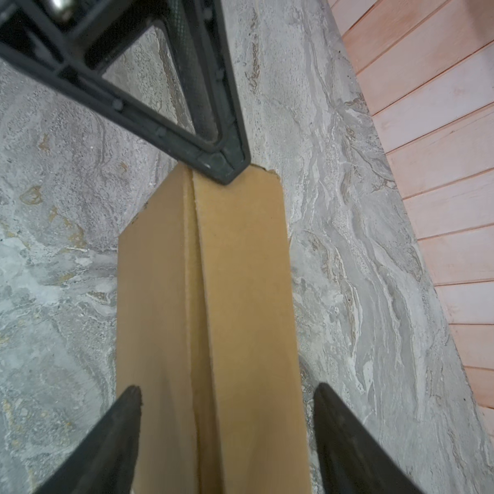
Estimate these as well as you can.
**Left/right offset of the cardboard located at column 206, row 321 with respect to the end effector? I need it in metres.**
0.009 left

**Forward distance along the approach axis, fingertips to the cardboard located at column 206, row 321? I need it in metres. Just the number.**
0.013

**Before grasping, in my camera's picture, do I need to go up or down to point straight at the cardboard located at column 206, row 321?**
up

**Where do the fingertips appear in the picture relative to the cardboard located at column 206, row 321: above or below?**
below

